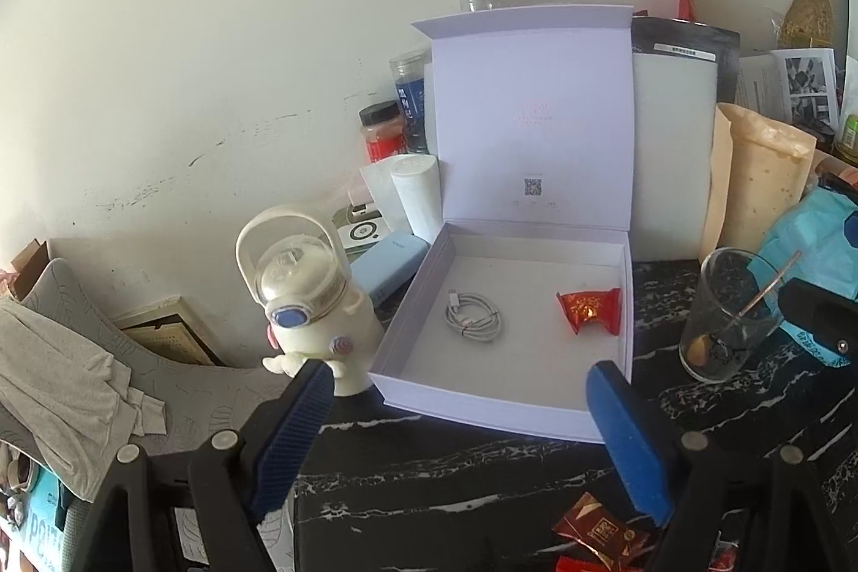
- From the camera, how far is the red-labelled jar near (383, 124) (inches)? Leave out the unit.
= 19.8
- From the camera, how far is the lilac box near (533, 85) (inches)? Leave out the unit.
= 14.4
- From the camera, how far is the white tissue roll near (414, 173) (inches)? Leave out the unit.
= 16.6
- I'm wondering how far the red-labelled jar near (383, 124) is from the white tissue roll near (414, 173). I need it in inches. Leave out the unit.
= 5.4
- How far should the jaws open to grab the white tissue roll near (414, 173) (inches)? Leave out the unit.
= 1.9
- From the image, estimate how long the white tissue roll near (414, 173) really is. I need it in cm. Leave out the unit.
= 10.7
